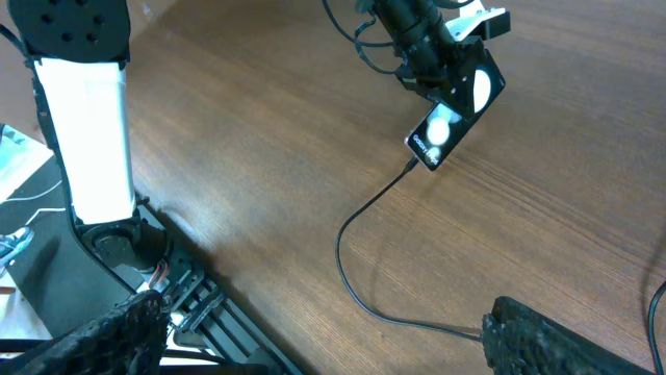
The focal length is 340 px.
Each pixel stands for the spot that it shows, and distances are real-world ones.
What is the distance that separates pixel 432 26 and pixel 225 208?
389mm

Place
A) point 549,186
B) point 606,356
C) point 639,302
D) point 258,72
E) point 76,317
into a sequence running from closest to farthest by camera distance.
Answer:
point 606,356
point 639,302
point 549,186
point 76,317
point 258,72

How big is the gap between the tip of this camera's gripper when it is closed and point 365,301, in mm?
349

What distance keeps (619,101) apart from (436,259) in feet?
1.118

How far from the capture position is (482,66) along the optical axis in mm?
411

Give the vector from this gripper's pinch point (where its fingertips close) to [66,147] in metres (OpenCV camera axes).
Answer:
(-0.221, -0.068, 0.186)

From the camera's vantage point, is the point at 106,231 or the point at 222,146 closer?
the point at 106,231

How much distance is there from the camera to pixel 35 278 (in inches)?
22.08

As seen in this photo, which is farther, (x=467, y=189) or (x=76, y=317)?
(x=76, y=317)

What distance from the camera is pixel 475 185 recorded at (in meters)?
0.457

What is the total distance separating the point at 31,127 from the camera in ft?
2.530

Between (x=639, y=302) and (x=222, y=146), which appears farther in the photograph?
(x=222, y=146)

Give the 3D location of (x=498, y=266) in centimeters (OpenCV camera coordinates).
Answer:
(20.3, 9.6, 40.4)

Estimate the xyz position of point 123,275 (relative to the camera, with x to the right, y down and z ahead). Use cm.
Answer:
(-30.5, 13.2, 49.5)

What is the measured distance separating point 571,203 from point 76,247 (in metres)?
0.754

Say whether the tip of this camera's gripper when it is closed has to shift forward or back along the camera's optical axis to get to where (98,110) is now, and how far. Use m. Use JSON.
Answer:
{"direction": "forward", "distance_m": 0.177}

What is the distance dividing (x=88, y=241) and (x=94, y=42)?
0.799ft

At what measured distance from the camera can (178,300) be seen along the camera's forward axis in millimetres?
455

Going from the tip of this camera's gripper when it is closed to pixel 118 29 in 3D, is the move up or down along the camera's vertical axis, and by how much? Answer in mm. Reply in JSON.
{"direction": "up", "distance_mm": 140}

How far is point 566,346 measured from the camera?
0.066m

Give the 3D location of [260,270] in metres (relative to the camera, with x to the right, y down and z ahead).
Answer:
(-0.098, 0.118, 0.477)

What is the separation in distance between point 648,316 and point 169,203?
0.653 metres

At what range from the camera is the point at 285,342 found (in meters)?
0.425

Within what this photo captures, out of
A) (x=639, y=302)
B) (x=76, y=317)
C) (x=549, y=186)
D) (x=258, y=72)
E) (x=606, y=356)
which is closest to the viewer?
(x=606, y=356)

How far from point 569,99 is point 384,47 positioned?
12.13 inches

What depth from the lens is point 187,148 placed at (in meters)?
0.620

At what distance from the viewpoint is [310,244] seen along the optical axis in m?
0.476
